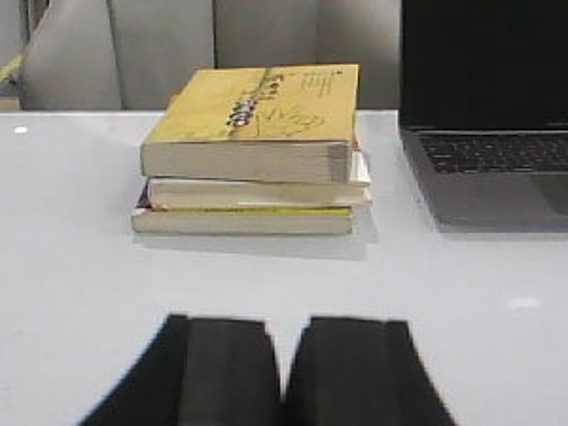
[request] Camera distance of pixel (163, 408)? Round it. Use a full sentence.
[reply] In this image, the depth of pixel (163, 408) is roughly 4 inches.
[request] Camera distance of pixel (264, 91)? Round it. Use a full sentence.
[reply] In this image, the depth of pixel (264, 91) is roughly 29 inches.
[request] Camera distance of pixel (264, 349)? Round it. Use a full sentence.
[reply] In this image, the depth of pixel (264, 349) is roughly 4 inches.
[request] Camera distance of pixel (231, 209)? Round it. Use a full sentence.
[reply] In this image, the depth of pixel (231, 209) is roughly 25 inches.
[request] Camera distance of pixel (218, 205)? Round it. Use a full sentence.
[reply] In this image, the depth of pixel (218, 205) is roughly 25 inches.
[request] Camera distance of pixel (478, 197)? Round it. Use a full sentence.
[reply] In this image, the depth of pixel (478, 197) is roughly 27 inches.
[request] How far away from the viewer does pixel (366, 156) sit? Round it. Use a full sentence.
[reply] The z-distance from the camera to pixel (366, 156) is 31 inches.
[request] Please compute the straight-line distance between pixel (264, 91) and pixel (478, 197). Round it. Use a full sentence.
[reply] Measured point to point, pixel (264, 91) and pixel (478, 197) are 8 inches apart.
